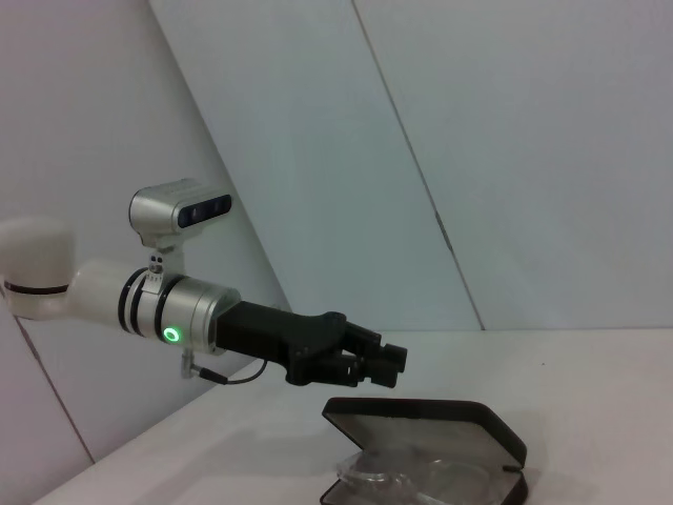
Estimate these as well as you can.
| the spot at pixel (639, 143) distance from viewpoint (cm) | 61.4 |
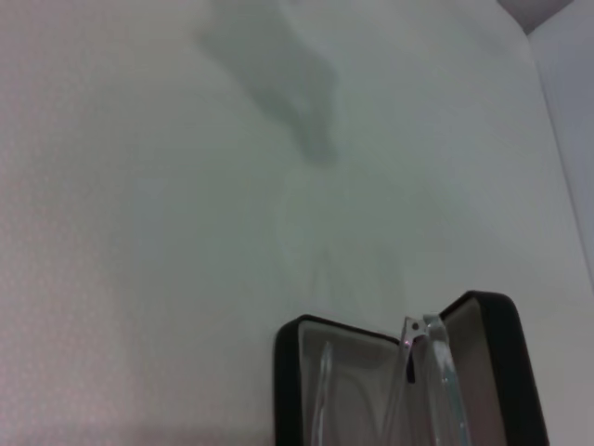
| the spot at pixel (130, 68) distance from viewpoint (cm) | 25.8 |
